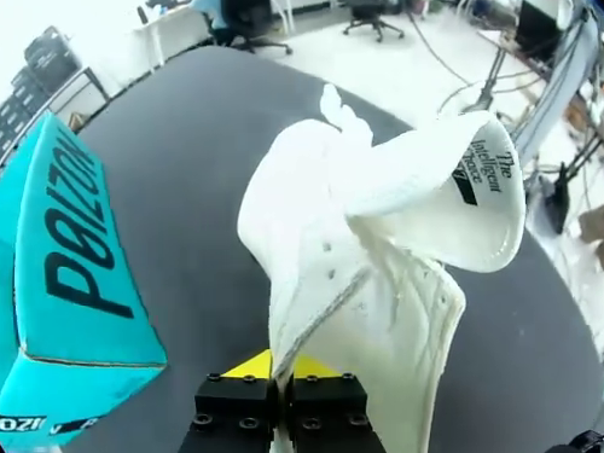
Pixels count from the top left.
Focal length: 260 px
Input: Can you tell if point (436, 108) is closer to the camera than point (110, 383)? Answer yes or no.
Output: No.
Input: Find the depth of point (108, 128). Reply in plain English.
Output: Approximately 419 mm.
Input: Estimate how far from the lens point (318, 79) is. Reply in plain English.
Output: Roughly 382 mm from the viewpoint.
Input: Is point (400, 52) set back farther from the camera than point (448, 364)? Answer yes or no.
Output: Yes.
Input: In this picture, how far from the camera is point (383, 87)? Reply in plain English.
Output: Estimated at 1597 mm.
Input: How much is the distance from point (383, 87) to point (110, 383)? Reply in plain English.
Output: I'd say 2005 mm.
